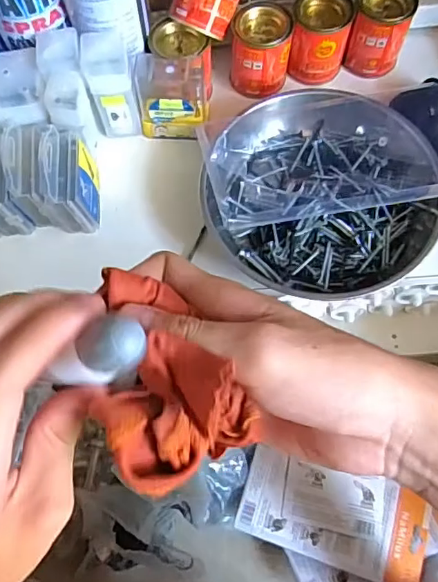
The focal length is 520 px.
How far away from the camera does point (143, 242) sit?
46.9cm

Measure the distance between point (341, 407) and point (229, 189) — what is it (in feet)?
1.005

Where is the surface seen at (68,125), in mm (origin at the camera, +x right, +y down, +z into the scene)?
(-128, -141, 438)

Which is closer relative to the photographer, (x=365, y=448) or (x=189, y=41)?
(x=365, y=448)

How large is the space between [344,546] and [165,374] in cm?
51.5

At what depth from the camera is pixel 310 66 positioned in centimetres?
50.3

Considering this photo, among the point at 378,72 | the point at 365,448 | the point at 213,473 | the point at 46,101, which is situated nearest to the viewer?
the point at 365,448

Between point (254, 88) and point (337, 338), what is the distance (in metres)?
0.369

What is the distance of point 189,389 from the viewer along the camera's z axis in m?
0.199

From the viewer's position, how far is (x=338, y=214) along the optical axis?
454 mm

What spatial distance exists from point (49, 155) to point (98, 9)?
0.404 feet

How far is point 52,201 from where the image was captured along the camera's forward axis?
42.0 centimetres

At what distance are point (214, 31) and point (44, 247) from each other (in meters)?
0.251

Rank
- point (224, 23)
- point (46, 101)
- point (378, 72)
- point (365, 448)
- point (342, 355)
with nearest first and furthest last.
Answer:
point (342, 355), point (365, 448), point (46, 101), point (224, 23), point (378, 72)

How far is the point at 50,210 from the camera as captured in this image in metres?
0.431

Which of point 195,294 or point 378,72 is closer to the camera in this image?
point 195,294

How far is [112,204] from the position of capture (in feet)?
1.563

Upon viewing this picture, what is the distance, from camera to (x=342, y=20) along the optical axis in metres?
0.477

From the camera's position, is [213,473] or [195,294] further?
[213,473]

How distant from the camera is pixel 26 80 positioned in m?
0.425

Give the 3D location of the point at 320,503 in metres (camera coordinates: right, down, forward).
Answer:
(0.120, 0.253, 0.627)

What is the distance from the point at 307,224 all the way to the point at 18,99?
26.5cm

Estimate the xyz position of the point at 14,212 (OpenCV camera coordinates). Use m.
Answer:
(-0.174, -0.067, 0.435)
